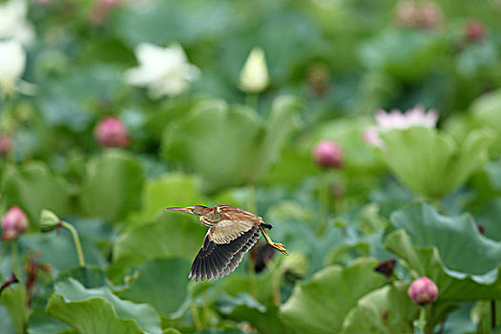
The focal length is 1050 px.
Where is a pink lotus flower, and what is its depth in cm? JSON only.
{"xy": [399, 122], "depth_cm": 304.8}
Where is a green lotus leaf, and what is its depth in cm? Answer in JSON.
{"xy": [229, 141], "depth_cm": 280.3}
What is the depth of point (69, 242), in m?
2.542
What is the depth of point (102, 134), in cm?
308.0
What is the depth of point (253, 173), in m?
2.838
